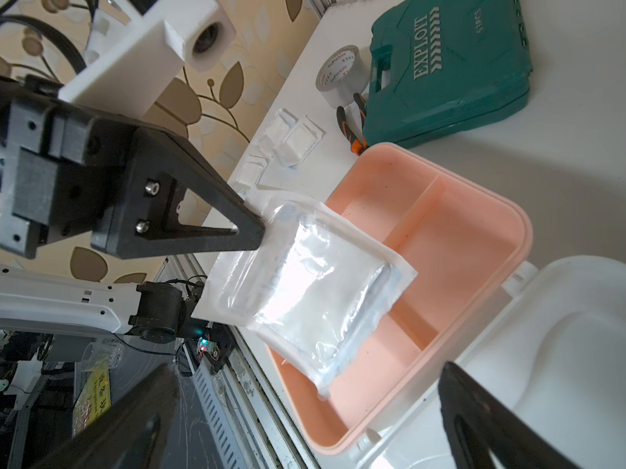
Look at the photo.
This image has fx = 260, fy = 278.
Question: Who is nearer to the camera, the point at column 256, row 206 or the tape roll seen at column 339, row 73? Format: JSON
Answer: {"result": "point at column 256, row 206"}

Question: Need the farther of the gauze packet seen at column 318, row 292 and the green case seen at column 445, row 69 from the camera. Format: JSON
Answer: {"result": "green case"}

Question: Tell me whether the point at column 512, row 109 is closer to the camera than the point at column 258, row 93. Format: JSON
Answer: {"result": true}

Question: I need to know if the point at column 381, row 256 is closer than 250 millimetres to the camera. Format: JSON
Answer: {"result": true}

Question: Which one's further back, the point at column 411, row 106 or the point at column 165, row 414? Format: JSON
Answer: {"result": "point at column 411, row 106"}

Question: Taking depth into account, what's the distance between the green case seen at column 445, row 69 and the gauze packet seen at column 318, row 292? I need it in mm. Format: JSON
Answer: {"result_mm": 326}

